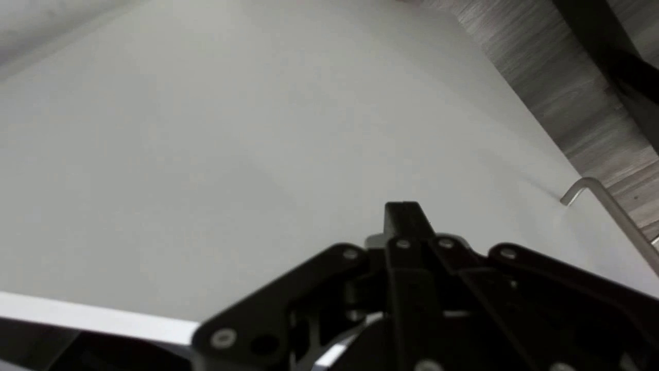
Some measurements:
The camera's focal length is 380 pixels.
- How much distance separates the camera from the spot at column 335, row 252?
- About 12.0 centimetres.
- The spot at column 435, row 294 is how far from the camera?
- About 9.5 centimetres.
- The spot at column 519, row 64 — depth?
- About 94.3 centimetres.
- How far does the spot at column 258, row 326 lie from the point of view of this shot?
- About 8.9 centimetres.
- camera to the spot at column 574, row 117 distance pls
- About 101.7 centimetres.
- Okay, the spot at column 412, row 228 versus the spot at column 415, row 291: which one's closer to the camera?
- The spot at column 415, row 291.
